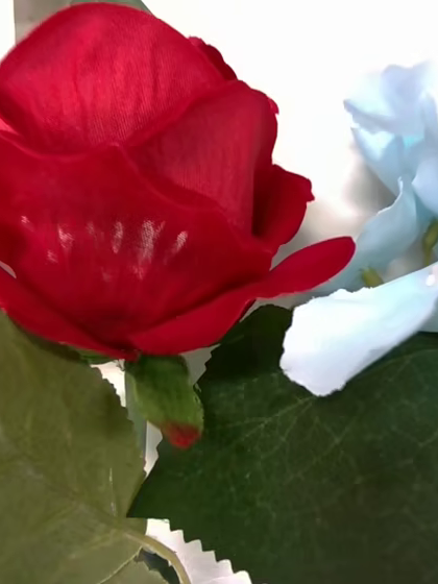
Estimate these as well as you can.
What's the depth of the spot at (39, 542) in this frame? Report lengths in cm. Depth: 7.0 cm.
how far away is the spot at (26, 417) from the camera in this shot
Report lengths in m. I'd say 0.067 m.
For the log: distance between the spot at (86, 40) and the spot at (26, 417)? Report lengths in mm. I'd say 63 mm.
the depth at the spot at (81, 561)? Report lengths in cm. Approximately 7.8 cm.
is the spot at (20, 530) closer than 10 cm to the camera Yes
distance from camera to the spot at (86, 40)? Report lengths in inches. Roughly 2.6 in from the viewpoint.
